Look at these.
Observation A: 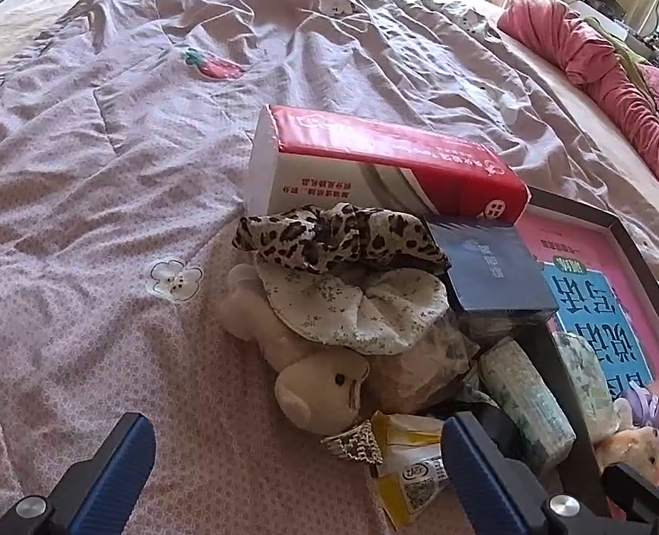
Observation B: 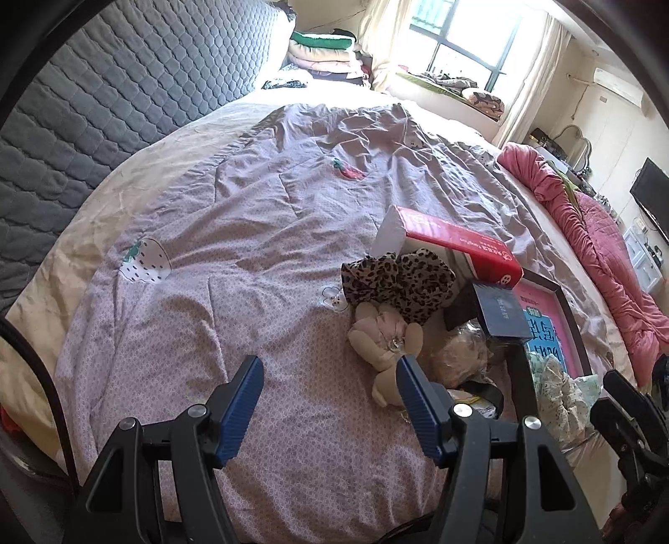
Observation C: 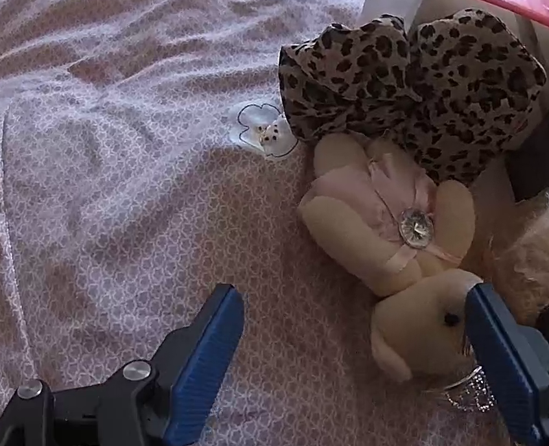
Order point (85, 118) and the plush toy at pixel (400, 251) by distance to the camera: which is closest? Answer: The plush toy at pixel (400, 251)
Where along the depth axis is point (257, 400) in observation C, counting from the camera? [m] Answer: 0.125 metres
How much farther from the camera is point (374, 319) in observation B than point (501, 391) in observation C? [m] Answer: 0.156 metres
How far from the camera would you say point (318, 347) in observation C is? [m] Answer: 0.137 metres
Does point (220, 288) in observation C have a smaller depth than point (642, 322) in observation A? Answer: Yep
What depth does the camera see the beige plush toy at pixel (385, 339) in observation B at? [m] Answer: 0.220 metres
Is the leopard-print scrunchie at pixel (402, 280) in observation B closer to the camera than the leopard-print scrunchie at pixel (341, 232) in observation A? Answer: Nope
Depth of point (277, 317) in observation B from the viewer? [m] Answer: 0.225 metres
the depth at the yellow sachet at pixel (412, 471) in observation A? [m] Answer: 0.189 metres
